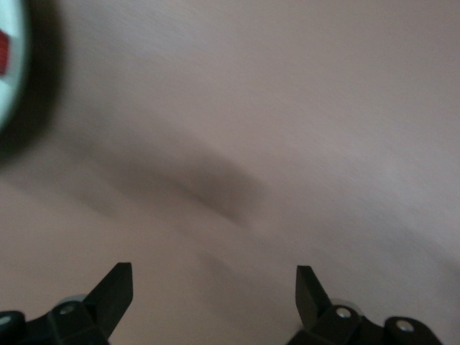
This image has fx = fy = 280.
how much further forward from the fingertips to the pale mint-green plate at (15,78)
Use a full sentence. Looking down the gripper's axis, the fingertips are behind the pale mint-green plate at (15,78) by 1.7 centimetres.
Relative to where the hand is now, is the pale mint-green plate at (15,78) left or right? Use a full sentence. To reach the pale mint-green plate at (15,78), the hand has to go left.
